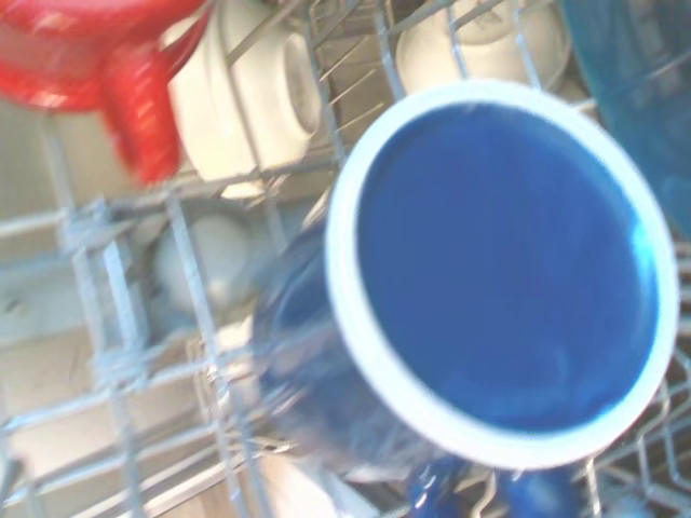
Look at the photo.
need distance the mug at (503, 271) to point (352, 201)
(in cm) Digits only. 4.0
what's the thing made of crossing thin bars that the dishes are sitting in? It's a wire dish rack, looks like one from a dishwasher.
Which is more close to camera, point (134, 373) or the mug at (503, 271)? mug at (503, 271)
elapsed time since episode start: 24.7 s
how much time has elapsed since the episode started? 24.7 s
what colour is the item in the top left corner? It's red.
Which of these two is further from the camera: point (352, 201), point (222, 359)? point (222, 359)
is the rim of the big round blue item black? No, its rim is white.
